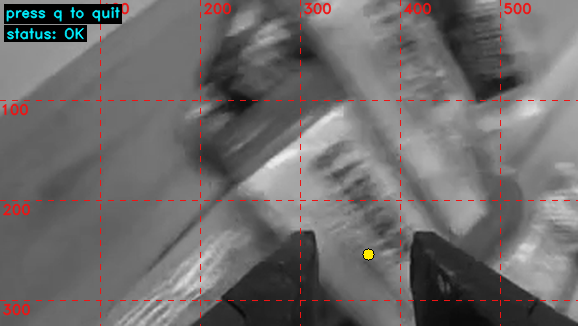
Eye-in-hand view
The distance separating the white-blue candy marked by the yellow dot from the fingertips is 11 mm.
